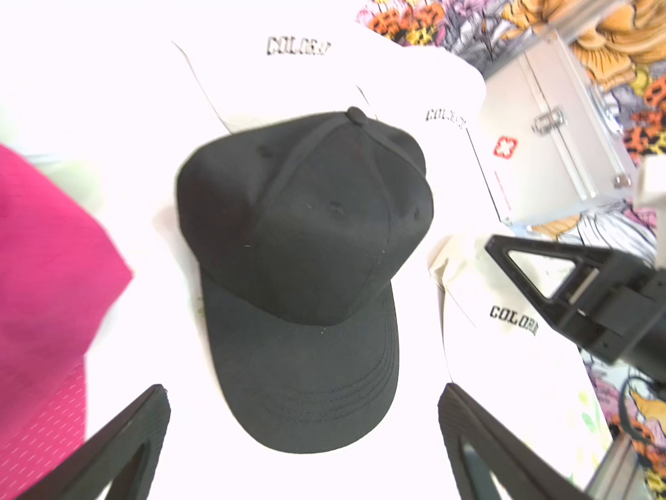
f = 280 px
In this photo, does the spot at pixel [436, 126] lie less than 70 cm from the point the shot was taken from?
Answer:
Yes
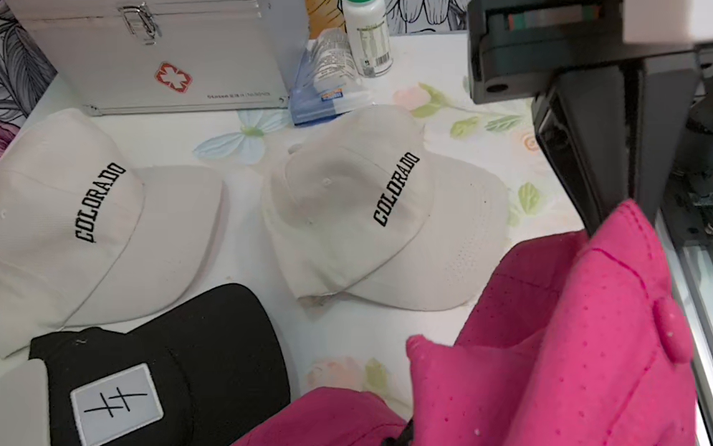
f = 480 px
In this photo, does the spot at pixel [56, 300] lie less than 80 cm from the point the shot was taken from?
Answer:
Yes
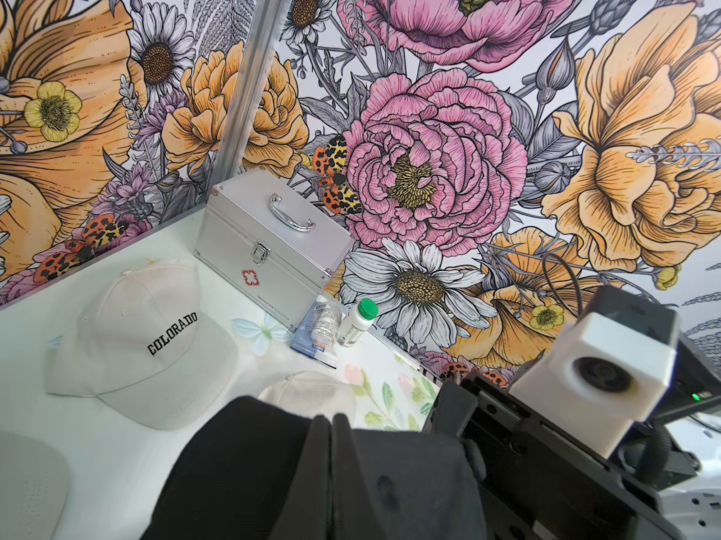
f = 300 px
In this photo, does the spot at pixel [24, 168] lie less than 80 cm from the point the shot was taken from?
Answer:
Yes
